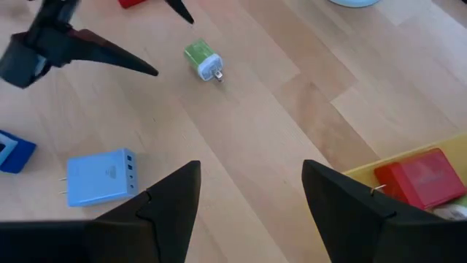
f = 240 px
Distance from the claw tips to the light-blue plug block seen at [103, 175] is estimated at 0.174m.
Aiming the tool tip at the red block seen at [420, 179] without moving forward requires 0.159m to the right and 0.059m down.
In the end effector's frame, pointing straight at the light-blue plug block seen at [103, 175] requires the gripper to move down.
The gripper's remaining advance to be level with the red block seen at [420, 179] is 0.088m.
